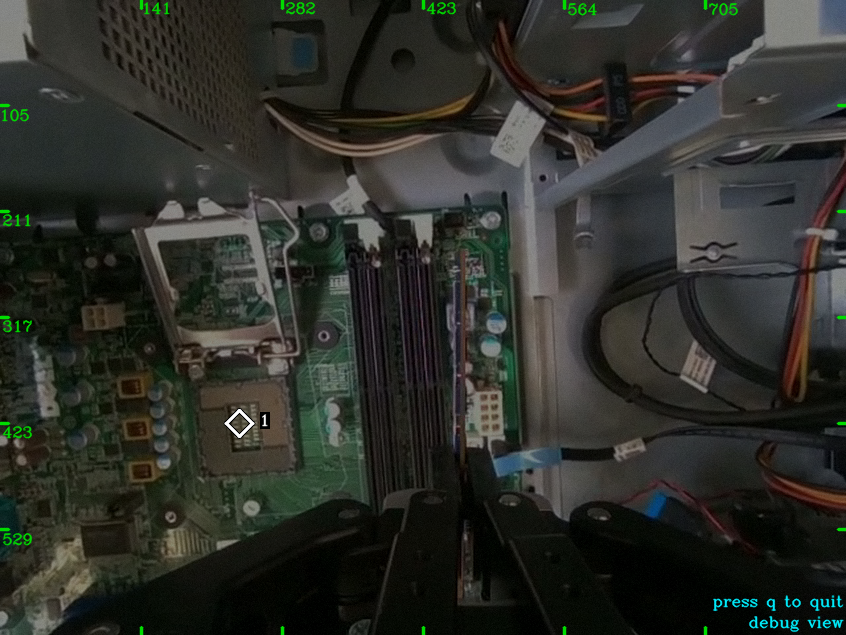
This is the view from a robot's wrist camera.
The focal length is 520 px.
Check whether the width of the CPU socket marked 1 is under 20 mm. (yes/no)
No
